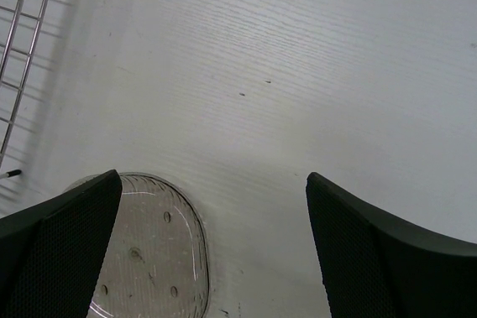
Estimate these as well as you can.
Which image half, left or right, should the arm drop a lid in so it is on the other side from the part of the translucent plate at 153,287?
right
If this photo were rotated a quarter turn anticlockwise, which part would the translucent plate at 153,287 end up in, bottom or top?
bottom
